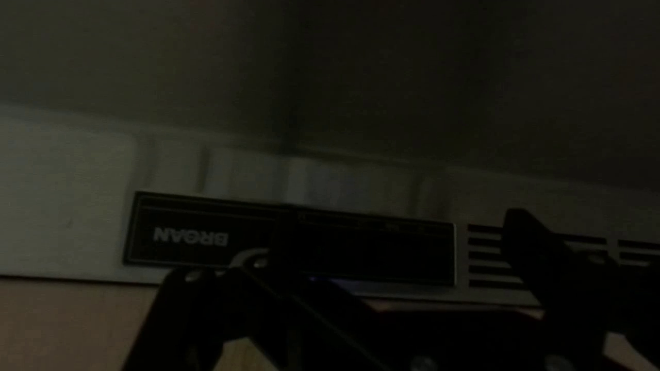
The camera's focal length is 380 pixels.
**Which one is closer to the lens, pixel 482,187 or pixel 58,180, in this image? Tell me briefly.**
Should be pixel 58,180.

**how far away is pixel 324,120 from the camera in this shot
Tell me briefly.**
Looks like 0.158 meters.

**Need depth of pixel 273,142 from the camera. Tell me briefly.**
About 0.169 meters from the camera.

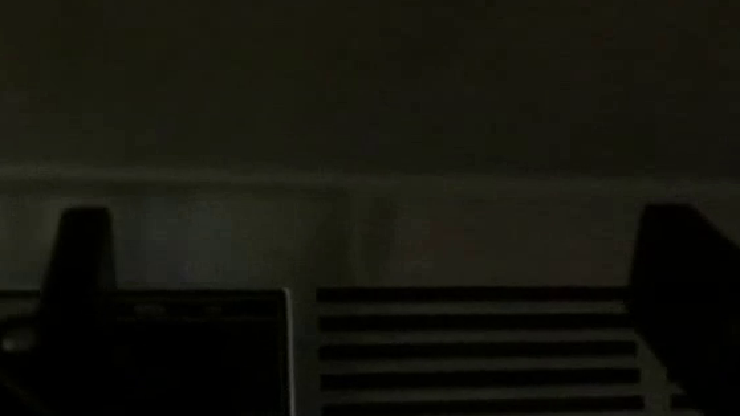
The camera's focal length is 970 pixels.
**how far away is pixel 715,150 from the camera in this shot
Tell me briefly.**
Looks like 0.254 meters.

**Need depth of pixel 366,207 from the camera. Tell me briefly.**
About 0.235 meters from the camera.

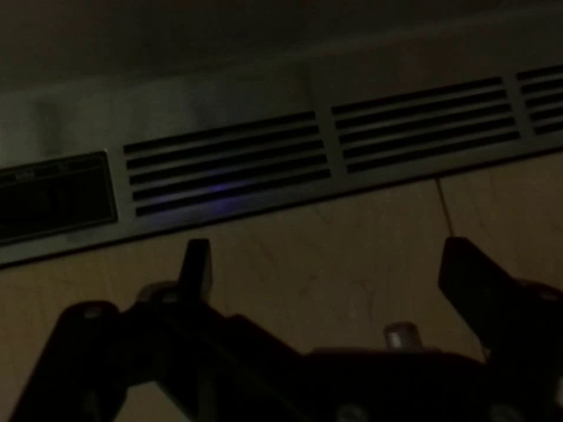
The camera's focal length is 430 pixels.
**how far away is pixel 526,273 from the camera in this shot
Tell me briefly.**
Looks like 0.198 meters.

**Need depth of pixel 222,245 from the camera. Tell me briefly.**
About 0.175 meters from the camera.

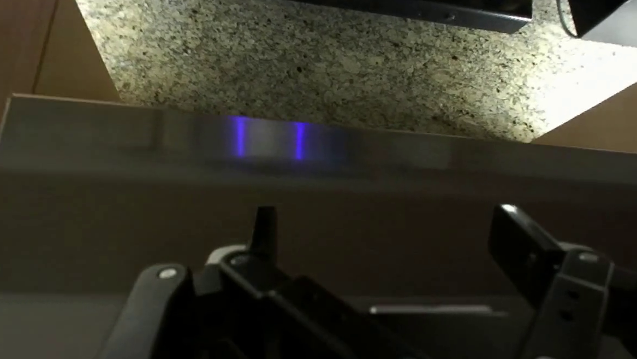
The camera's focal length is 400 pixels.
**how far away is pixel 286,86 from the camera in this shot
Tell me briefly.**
Looks like 0.778 meters.

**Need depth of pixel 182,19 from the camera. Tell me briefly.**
About 0.770 meters from the camera.

